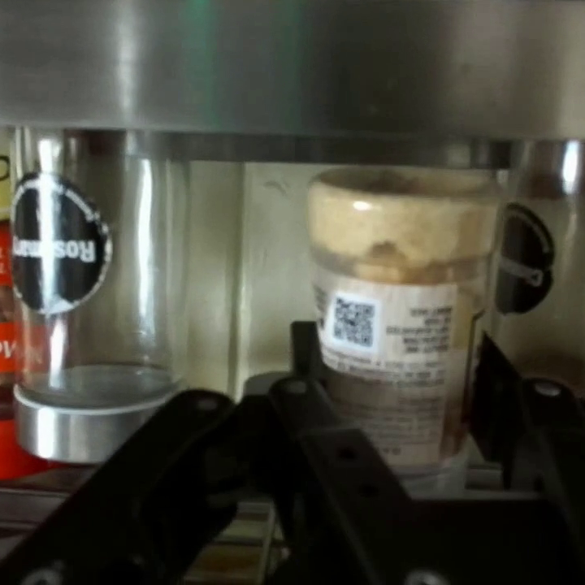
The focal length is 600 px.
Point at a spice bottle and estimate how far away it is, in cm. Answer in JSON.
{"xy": [400, 220], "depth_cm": 11.7}
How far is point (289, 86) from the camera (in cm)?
11.1
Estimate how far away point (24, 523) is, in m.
0.18
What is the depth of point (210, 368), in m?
0.21
